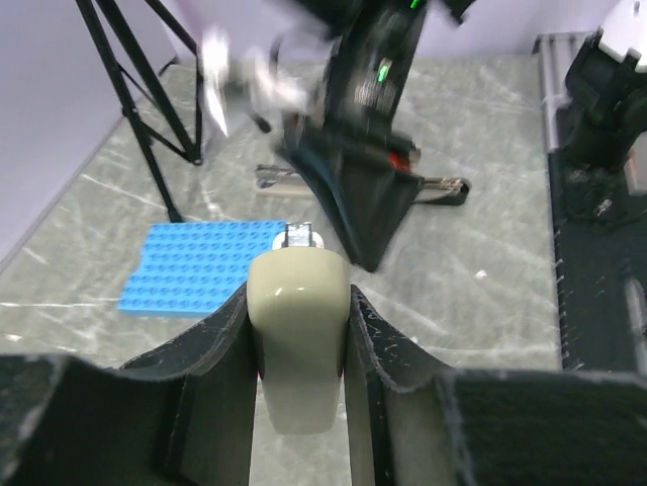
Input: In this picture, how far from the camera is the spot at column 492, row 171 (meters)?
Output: Approximately 0.508 m.
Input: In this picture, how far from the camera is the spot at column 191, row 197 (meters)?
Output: Approximately 0.578 m.
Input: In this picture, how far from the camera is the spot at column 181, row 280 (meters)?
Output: Approximately 0.467 m.
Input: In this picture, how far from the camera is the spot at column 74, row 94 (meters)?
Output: Approximately 0.660 m.
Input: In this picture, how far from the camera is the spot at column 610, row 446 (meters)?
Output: Approximately 0.030 m.
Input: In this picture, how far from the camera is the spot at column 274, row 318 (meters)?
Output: Approximately 0.107 m.
